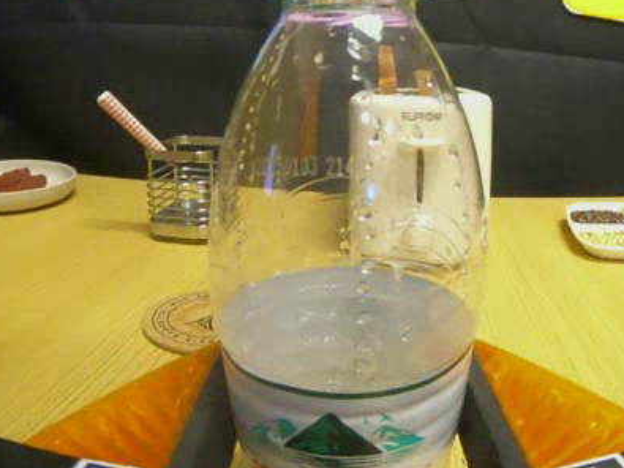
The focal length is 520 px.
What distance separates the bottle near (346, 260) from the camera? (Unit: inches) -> 3.9 inches
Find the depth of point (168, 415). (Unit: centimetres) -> 11.7 centimetres
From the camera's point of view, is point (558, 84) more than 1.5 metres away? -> no
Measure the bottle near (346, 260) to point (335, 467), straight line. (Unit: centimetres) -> 5.9 centimetres
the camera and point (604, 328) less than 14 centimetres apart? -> no
